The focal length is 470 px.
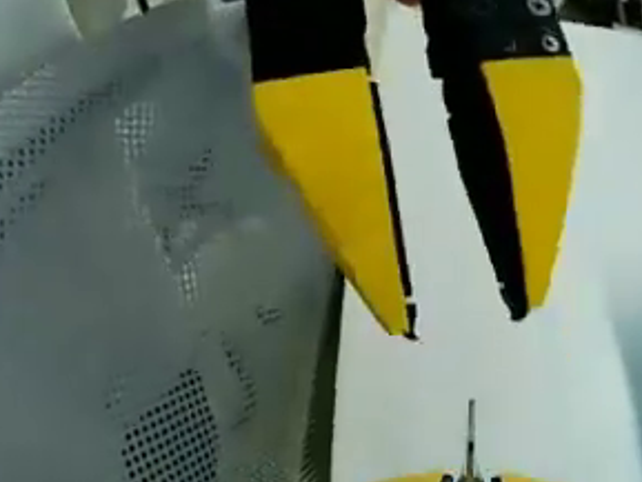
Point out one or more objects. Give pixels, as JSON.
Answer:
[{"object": "tweezers", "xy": [469, 447]}]

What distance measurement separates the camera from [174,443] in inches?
6.87

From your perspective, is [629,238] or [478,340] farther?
[629,238]

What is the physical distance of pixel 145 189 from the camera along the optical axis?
18.7 cm

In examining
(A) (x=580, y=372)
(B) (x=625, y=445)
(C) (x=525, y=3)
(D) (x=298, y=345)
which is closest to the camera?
(C) (x=525, y=3)

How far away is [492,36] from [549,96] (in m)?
0.02

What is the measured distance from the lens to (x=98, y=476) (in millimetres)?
142

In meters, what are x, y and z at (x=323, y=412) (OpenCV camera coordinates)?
(-0.002, 0.080, 0.214)

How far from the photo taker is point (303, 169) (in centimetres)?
7.8

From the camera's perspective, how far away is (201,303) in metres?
0.20

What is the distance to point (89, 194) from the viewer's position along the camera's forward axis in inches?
6.50

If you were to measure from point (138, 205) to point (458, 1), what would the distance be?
149 millimetres

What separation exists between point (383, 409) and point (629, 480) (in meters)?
0.11

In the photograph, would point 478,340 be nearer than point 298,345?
Yes

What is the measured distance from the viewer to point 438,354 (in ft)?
0.69

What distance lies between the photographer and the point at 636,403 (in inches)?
6.74

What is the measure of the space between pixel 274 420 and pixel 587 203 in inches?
9.35

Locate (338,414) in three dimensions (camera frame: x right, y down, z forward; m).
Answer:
(0.005, 0.074, 0.193)
